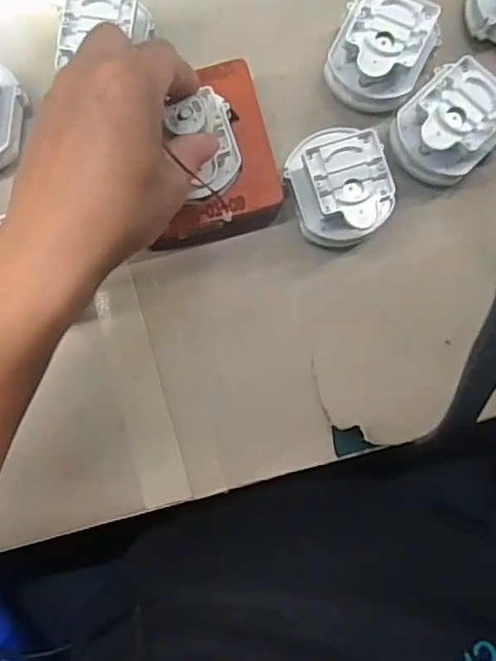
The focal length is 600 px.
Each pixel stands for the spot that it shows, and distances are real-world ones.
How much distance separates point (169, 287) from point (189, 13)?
18.9 cm

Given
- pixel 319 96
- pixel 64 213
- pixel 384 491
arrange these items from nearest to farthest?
1. pixel 64 213
2. pixel 319 96
3. pixel 384 491

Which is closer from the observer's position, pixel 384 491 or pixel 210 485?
pixel 210 485

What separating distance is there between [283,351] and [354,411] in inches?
2.35

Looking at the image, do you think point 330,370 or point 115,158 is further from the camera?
point 330,370

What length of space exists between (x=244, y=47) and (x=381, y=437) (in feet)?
0.906

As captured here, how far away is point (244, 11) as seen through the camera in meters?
0.415

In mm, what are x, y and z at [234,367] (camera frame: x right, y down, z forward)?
(-10, 24, 391)

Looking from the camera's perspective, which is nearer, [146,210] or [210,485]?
[146,210]

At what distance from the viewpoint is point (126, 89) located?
25.4 cm

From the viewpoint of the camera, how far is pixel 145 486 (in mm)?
383

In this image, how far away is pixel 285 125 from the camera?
16.46 inches

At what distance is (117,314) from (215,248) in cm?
7.8

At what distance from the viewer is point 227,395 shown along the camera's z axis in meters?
0.389

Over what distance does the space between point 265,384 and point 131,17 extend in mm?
245

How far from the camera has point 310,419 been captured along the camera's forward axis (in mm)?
389

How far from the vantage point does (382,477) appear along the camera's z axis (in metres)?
0.464

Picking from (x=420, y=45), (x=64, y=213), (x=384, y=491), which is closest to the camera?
(x=64, y=213)

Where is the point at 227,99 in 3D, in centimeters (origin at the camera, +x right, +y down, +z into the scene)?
(-1.4, -14.5, 37.9)

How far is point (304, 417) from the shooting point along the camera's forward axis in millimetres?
389

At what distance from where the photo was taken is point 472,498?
488 millimetres

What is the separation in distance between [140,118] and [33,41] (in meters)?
0.221

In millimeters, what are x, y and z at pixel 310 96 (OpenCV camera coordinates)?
(40, -159, 417)
